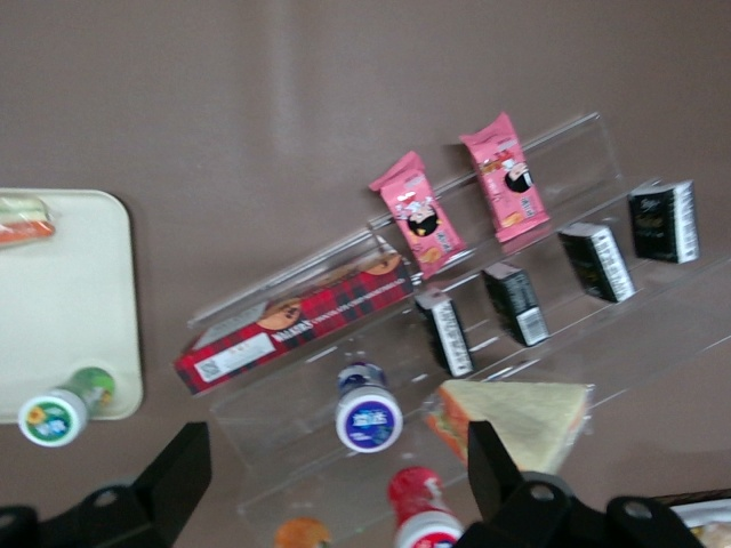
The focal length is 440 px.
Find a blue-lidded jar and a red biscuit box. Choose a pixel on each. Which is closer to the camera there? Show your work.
Blue-lidded jar: pixel (369, 419), depth ~ 37.3 cm
Red biscuit box: pixel (252, 337), depth ~ 41.3 cm
Compare the depths: 37.3 < 41.3
Closer to the camera: blue-lidded jar
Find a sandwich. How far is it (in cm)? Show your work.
Pixel: (537, 417)
Opposite edges: (427, 421), (579, 429)
Span in pixels = sqrt((579 - 427)**2 + (429 - 421)**2) = 152 px
True span ~ 12.8 cm
Distance = focal length * true span / span in pixels = 440 * 12.8 / 152 = 37.1 cm
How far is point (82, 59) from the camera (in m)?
0.46
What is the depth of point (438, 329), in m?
0.40
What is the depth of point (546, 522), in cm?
8.6
